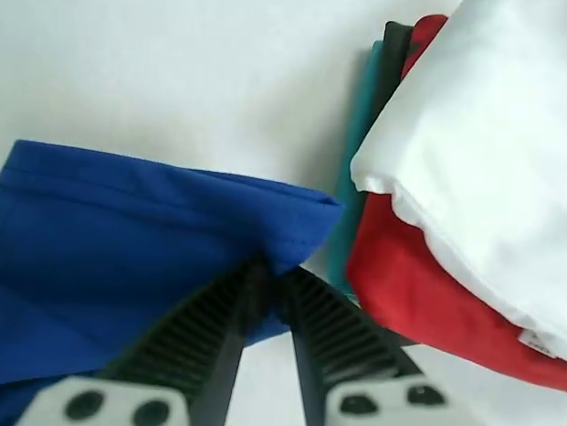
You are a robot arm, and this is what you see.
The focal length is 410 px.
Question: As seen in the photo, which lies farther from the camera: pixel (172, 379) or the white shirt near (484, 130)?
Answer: The white shirt near (484, 130).

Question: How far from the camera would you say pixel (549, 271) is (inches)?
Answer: About 5.3 inches.

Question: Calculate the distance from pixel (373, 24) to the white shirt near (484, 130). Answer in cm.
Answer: Straight line: 11.8 centimeters.

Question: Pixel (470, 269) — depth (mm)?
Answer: I'd estimate 133 millimeters.

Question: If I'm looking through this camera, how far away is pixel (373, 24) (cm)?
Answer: 22.8 centimeters or so.

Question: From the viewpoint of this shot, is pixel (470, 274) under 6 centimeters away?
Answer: no

